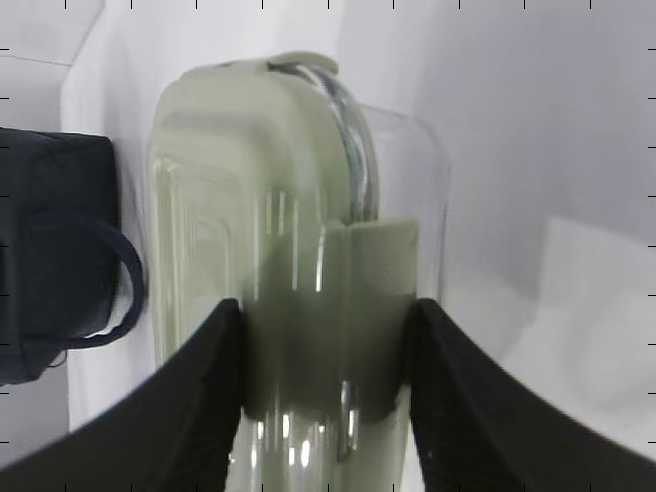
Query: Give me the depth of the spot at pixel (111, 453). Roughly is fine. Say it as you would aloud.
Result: six centimetres
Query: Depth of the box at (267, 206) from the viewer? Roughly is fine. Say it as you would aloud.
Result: ten centimetres
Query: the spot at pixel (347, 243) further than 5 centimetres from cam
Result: yes
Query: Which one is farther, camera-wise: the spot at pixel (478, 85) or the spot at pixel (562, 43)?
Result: the spot at pixel (478, 85)
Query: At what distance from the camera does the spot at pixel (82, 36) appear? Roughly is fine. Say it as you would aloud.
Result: seventy-four centimetres
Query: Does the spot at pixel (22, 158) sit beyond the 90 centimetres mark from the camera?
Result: no
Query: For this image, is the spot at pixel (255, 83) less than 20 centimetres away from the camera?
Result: yes
